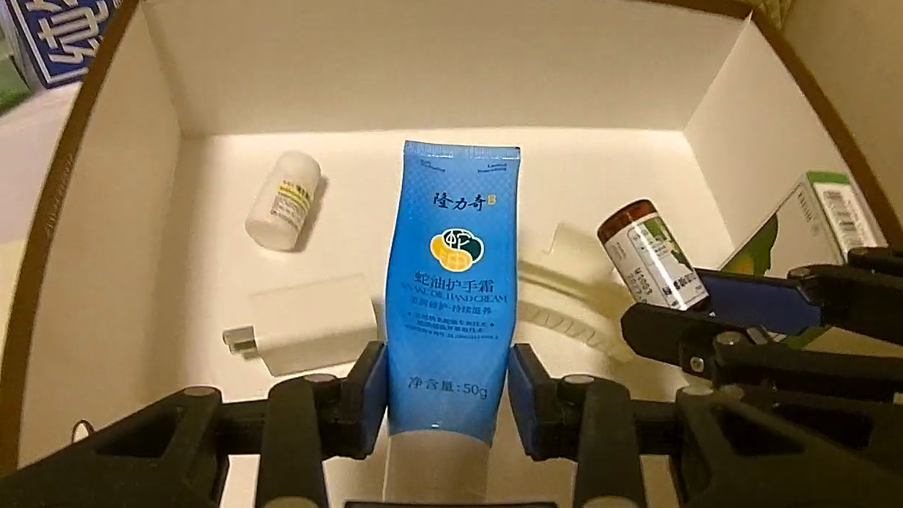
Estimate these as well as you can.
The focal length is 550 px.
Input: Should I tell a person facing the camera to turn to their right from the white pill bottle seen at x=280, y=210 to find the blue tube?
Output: no
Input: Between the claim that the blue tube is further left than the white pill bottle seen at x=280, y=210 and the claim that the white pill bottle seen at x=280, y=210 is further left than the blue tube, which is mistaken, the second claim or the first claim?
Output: the first claim
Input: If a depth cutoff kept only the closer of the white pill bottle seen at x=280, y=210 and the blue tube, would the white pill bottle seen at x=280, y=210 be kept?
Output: no
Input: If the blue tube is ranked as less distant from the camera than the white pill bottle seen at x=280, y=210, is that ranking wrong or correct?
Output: correct
